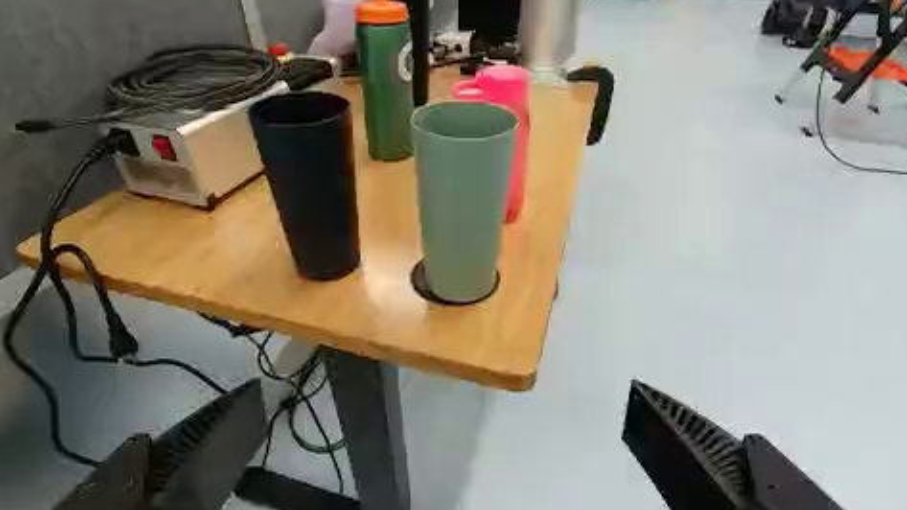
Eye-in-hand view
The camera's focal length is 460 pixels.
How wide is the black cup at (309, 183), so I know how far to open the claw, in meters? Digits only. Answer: 0.075
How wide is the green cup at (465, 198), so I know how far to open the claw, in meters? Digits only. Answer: 0.075
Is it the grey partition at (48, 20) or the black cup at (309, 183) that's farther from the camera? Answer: grey partition
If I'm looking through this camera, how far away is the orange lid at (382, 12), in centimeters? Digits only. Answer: 57.9
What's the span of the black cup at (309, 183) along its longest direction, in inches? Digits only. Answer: 7.2
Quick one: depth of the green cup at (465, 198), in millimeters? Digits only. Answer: 369
